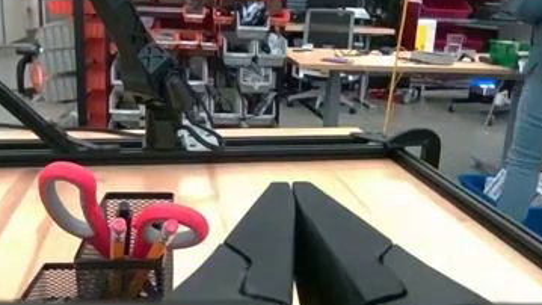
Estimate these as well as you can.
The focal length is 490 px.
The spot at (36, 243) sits 1.6 ft from the camera.
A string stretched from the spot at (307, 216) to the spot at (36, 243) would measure 1.5 ft.
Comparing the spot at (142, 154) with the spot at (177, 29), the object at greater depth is the spot at (177, 29).
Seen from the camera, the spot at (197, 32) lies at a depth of 7.4 ft.
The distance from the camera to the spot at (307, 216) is 0.3 ft.
